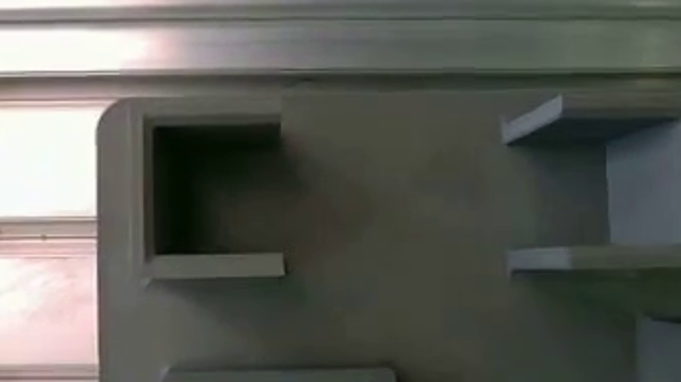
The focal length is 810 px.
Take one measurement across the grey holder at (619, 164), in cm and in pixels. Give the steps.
True span ≈ 3.7 cm
Edges: (605, 97), (612, 268)
Span in the image = √((612 − 605)² + (268 − 97)²) = 171 px
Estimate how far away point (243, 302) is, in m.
0.21
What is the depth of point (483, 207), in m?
0.21
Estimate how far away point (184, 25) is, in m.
0.22
